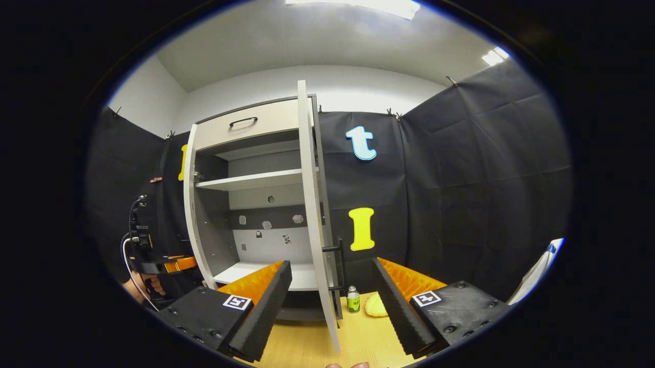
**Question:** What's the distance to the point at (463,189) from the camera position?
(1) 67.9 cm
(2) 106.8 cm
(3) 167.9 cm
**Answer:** 1

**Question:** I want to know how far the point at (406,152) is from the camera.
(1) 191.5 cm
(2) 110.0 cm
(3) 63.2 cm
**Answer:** 2

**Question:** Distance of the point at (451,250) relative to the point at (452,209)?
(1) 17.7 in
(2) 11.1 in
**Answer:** 2

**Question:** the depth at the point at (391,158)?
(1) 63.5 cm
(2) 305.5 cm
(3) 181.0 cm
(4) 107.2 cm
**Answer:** 4

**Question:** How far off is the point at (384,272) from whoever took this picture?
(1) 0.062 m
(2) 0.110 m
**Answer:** 2

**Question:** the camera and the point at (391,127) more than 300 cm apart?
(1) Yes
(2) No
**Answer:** 2

